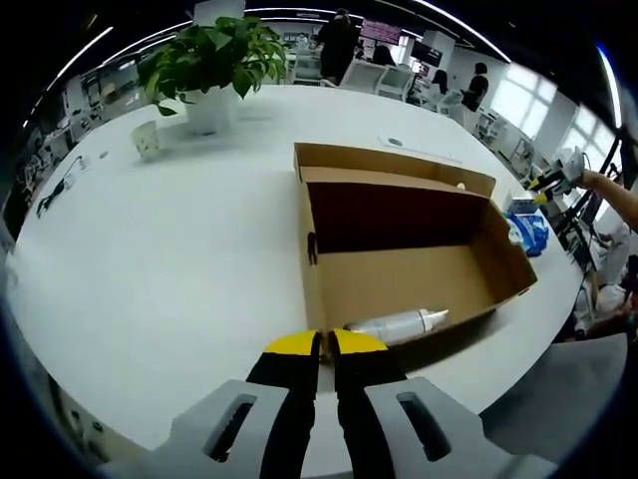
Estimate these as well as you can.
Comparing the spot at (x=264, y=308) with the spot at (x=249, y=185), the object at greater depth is the spot at (x=249, y=185).
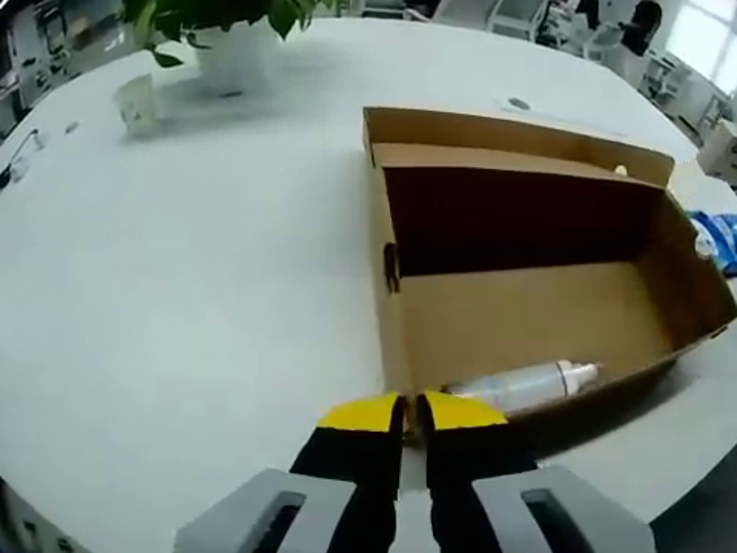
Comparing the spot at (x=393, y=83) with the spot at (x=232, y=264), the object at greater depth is the spot at (x=393, y=83).
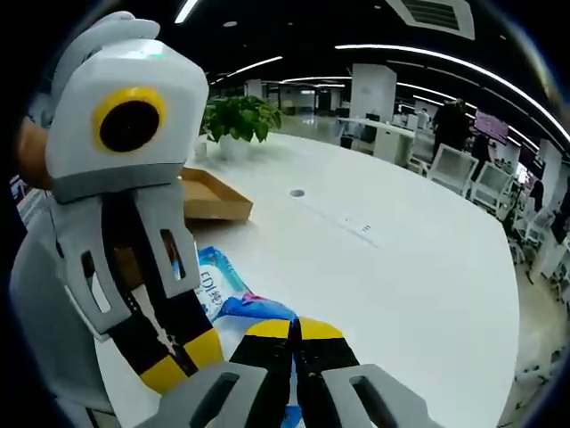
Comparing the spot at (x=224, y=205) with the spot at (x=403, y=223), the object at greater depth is the spot at (x=403, y=223).
